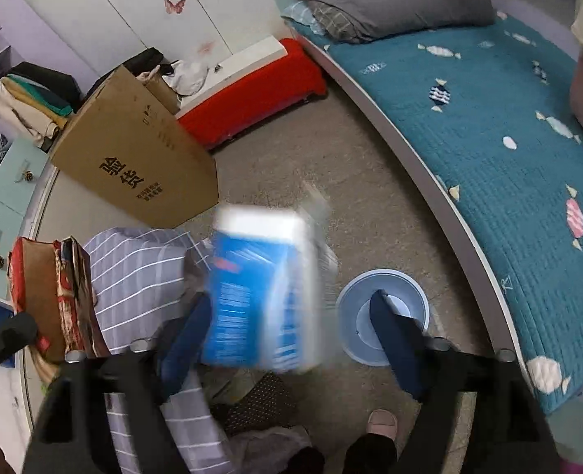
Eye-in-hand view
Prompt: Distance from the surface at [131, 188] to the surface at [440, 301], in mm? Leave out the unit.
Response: 1368

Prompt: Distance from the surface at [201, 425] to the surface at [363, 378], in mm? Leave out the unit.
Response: 698

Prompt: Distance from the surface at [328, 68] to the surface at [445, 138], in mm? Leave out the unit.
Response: 695

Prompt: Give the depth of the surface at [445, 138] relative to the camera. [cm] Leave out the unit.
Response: 49.9

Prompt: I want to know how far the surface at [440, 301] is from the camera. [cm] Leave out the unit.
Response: 73.6

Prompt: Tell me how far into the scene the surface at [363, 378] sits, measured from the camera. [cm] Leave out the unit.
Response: 74.1

